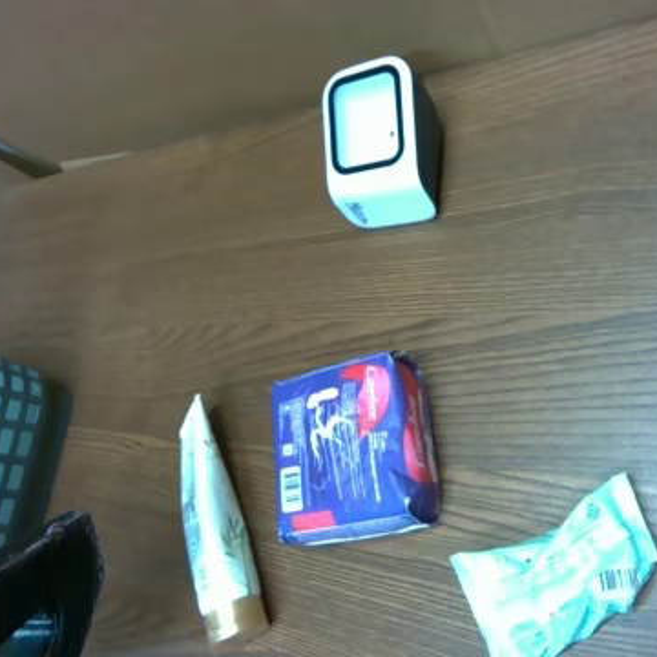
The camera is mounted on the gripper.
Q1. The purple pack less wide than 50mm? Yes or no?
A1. no

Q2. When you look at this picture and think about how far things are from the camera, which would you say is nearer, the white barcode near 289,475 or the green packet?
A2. Going with the green packet.

